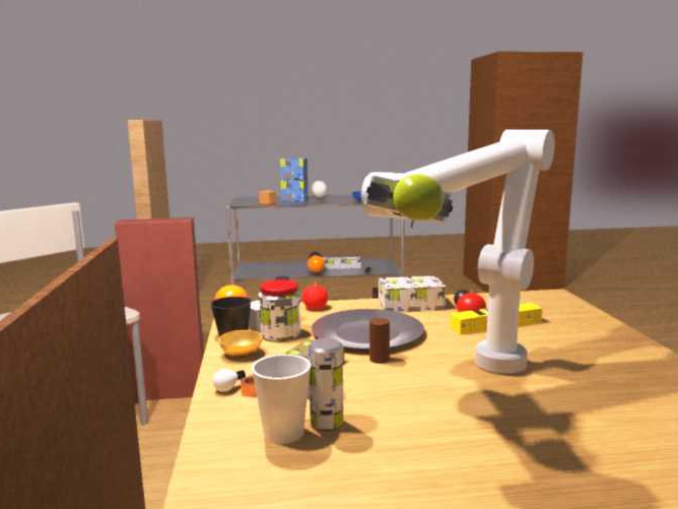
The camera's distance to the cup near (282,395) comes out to 32.3in.
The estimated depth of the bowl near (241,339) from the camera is 47.4in.
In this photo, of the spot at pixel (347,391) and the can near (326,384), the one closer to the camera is the can near (326,384).
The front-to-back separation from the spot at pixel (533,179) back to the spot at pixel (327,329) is 9.1in.
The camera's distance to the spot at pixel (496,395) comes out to 38.7in.
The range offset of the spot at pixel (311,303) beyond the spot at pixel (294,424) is 22.5in.
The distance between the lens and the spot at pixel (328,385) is 33.8in.
